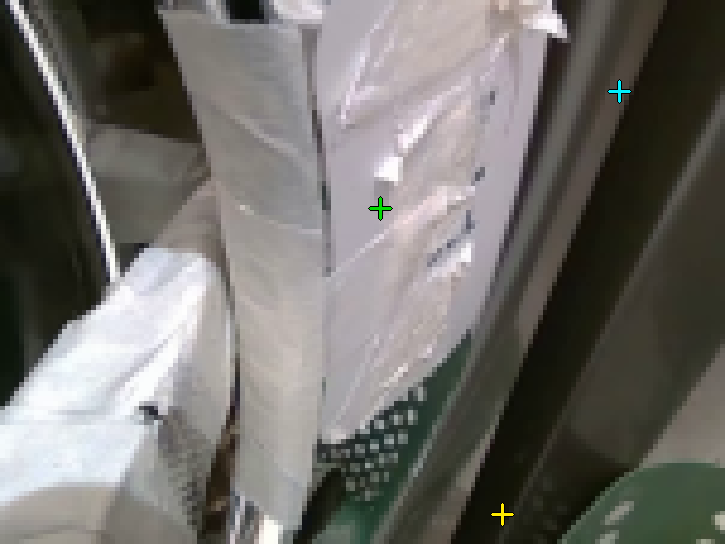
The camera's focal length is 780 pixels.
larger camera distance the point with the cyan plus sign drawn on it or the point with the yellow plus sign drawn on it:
the point with the yellow plus sign drawn on it
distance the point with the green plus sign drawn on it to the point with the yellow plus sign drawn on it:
0.320 m
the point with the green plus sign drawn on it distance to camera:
0.119 m
